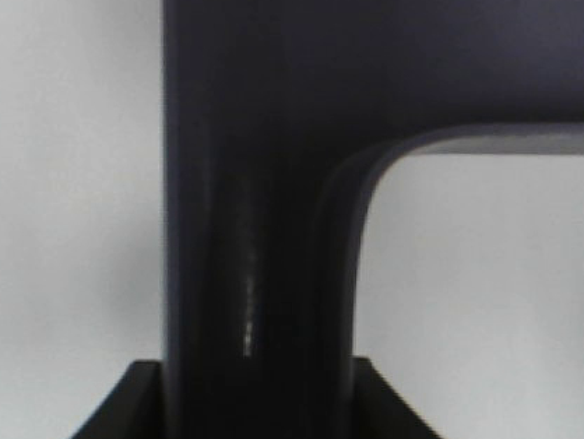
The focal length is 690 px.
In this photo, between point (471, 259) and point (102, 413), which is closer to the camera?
point (102, 413)

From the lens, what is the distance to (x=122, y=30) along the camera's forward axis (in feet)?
0.56

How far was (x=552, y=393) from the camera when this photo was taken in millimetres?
204

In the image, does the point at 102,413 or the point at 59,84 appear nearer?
the point at 102,413

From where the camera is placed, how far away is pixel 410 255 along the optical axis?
0.19 meters

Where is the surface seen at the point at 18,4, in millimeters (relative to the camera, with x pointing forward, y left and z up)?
(166, 67, 52)

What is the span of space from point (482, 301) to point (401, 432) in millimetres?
112

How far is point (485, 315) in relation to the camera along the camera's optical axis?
19.7cm

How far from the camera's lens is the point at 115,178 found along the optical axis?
17.6cm

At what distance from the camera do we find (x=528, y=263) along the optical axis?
7.83 inches

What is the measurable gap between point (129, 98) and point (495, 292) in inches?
4.45

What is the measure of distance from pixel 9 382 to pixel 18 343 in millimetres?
11

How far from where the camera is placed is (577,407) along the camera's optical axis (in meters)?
0.20

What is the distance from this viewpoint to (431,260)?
0.19 metres

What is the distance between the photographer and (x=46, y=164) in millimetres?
173

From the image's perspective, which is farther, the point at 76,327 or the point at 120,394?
the point at 76,327

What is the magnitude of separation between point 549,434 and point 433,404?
3.5 centimetres

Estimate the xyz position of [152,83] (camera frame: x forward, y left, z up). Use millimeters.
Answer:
(174, 35, 35)

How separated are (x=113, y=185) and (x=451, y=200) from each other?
9.1 cm

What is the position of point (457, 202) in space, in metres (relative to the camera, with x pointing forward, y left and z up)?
(0.192, -0.045, 0.005)

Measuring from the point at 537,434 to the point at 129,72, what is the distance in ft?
0.50
